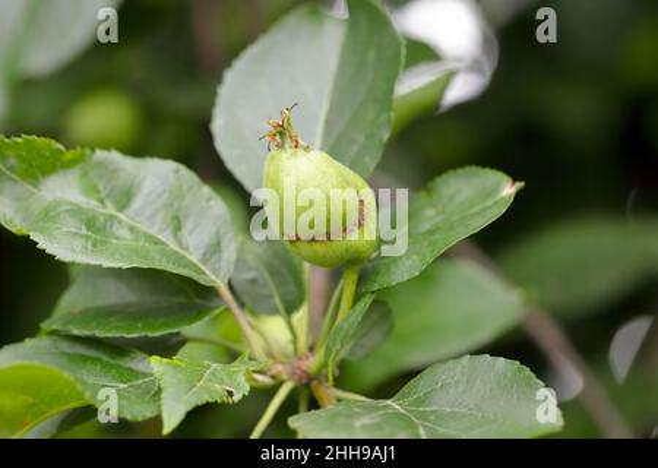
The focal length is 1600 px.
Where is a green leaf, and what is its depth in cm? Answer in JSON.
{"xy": [440, 405], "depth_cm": 33.1}
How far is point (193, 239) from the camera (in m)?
0.37
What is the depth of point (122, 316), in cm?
36.8
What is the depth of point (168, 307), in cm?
37.7
